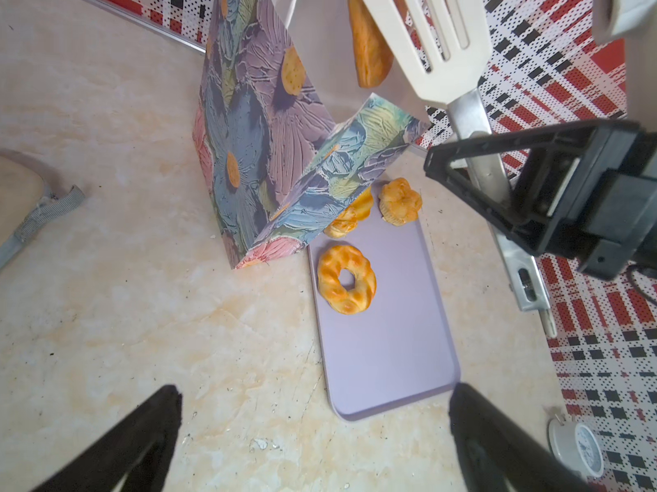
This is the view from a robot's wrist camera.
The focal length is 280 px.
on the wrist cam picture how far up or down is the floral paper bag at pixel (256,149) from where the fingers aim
up: 48 millimetres

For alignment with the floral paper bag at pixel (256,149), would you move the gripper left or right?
left

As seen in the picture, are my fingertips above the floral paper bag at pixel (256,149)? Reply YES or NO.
NO

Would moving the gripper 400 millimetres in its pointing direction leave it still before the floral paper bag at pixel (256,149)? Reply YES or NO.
NO

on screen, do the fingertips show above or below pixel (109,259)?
below

